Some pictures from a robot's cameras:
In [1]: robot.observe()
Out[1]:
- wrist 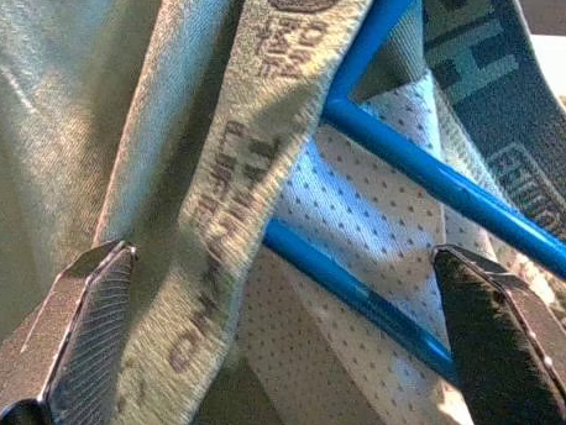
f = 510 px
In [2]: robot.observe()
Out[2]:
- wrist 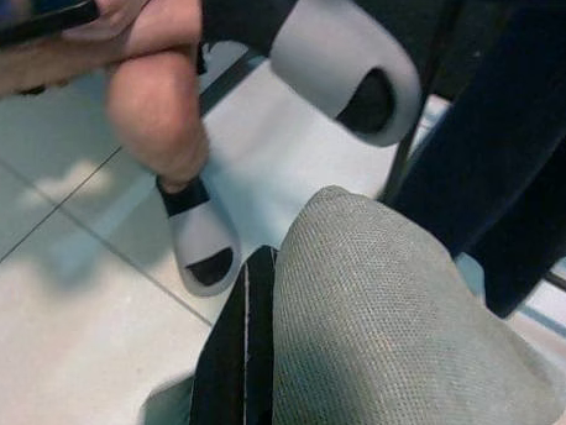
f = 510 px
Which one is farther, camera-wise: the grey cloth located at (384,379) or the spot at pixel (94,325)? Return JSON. {"value": "spot at pixel (94,325)"}
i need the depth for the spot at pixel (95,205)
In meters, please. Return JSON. {"value_m": 0.872}
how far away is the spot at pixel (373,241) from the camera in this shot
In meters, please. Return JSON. {"value_m": 0.087}
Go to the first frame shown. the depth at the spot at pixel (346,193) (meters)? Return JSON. {"value_m": 0.118}
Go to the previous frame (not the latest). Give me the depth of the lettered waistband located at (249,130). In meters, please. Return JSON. {"value_m": 0.098}
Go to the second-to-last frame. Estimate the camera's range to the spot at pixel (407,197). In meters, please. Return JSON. {"value_m": 0.116}
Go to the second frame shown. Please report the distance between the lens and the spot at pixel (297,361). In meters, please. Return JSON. {"value_m": 0.077}
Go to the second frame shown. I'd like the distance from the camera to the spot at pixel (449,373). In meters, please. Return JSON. {"value_m": 0.072}
